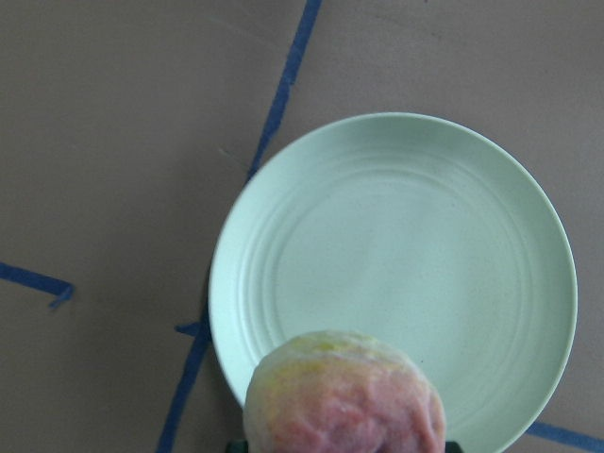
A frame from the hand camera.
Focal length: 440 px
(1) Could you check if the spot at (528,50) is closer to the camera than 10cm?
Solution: No.
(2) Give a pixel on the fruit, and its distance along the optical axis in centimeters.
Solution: (343,401), 15.4cm
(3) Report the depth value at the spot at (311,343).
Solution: Approximately 18.4cm.
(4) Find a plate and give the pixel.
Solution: (407,256)
